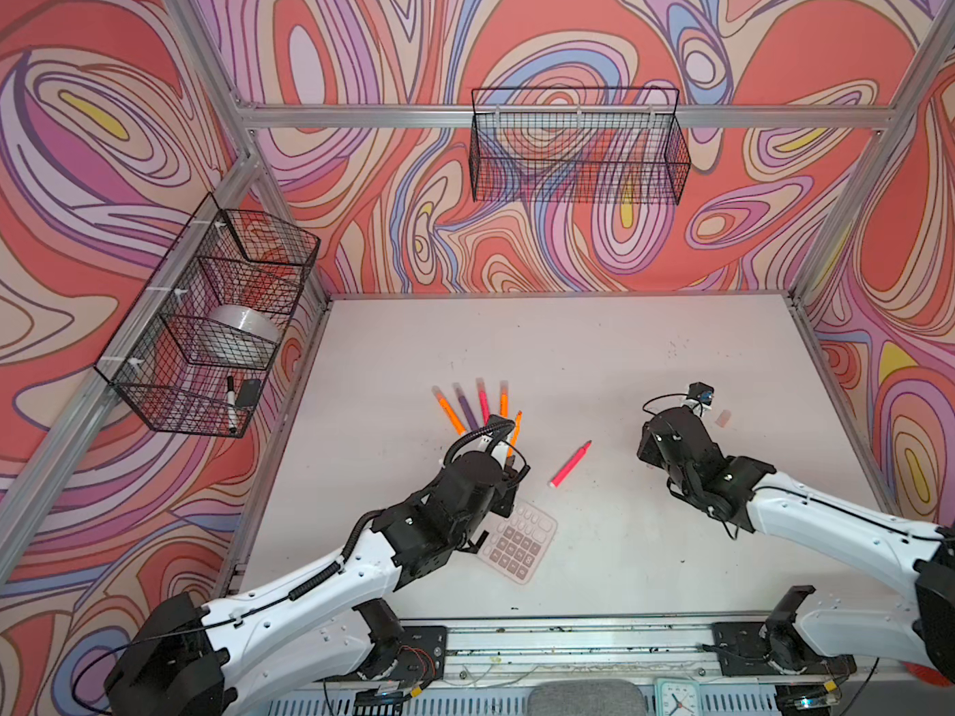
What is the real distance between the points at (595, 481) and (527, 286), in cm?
54.8
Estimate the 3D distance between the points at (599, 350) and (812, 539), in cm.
64.6
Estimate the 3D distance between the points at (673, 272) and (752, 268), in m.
0.196
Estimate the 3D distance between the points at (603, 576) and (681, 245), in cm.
75.4
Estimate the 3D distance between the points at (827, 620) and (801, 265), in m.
0.887
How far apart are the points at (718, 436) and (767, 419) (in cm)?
11.4
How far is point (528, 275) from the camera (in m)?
1.247
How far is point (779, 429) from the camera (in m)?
1.009
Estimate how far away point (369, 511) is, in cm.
58.8
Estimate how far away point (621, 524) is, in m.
0.881
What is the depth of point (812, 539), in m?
0.537
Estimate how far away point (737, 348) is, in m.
1.145
